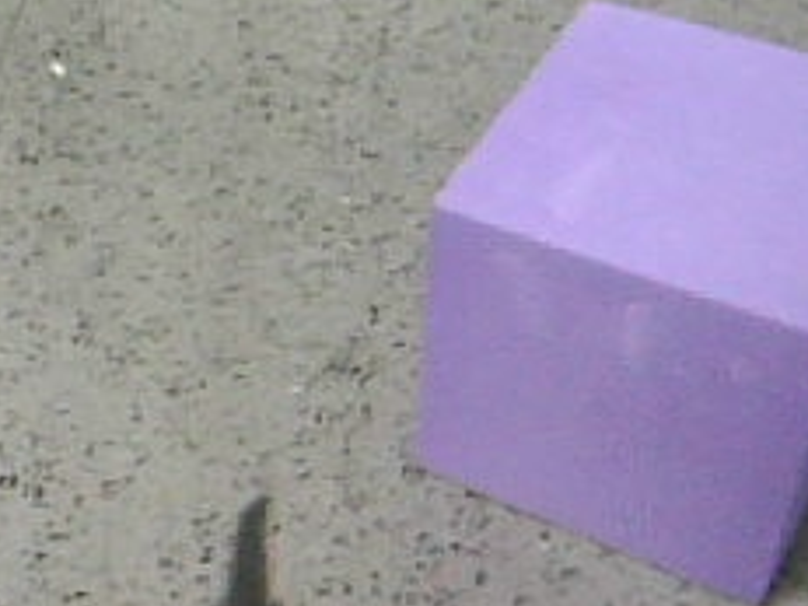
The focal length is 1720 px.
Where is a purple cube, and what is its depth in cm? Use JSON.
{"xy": [676, 229], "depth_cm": 24.4}
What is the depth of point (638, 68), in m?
0.27
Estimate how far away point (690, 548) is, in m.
0.27
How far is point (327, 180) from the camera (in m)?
0.35
